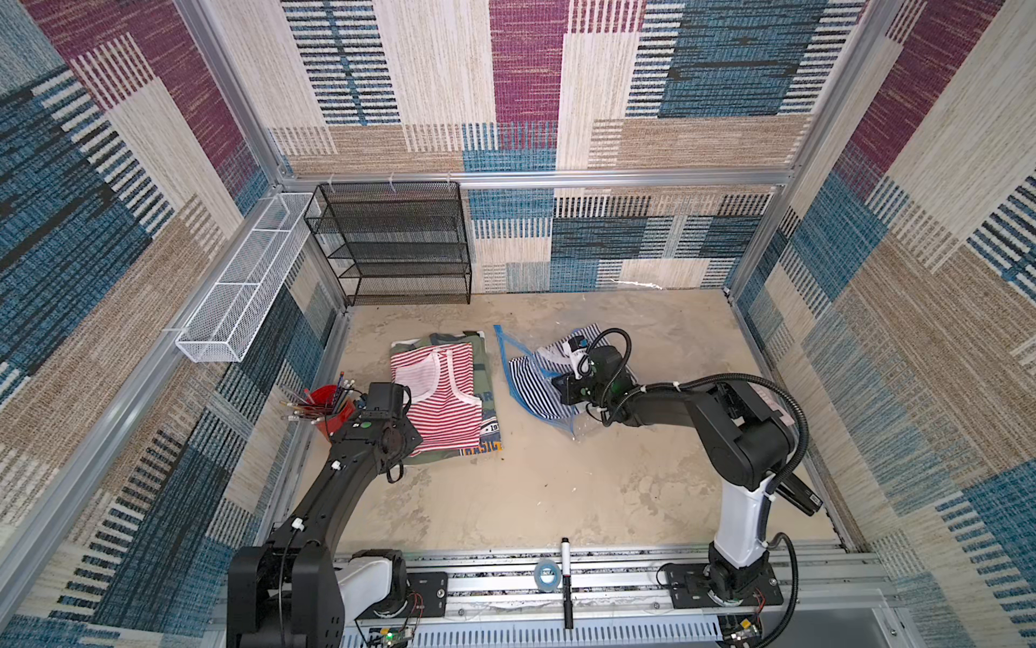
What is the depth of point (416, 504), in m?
0.856
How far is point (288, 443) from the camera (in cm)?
99.0
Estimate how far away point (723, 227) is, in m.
1.099
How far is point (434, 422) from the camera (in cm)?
93.0
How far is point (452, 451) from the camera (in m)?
0.883
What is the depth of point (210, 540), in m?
0.740
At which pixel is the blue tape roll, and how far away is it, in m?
(546, 568), 0.776 m
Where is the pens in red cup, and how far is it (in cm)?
(308, 411), 87.1 cm
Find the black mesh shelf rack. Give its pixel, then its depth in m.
(383, 239), 1.111 m
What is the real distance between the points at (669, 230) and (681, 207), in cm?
7.2
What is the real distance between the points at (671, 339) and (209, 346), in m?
1.035
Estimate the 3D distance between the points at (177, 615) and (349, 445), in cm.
44.6
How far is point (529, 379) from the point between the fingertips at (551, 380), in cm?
6.9
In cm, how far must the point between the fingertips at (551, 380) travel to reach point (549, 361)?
8.0
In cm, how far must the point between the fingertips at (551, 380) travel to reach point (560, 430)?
12.4
